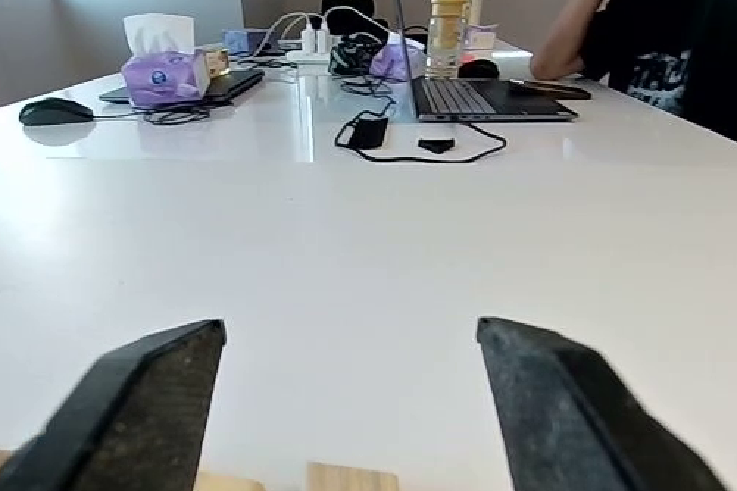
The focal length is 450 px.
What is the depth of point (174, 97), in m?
0.686
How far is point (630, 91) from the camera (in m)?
0.811
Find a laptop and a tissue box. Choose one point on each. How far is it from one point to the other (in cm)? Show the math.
Laptop: pixel (442, 99), depth ≈ 68.1 cm
Tissue box: pixel (171, 77), depth ≈ 67.5 cm
Difference across the image ≈ 41.0 cm
Depth difference = 68.1 − 67.5 = 0.6 cm
Total distance = √(difference across the image² + depth difference²) = √(41.0² + 0.6²) = 41.0 cm
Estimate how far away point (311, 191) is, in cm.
39.1
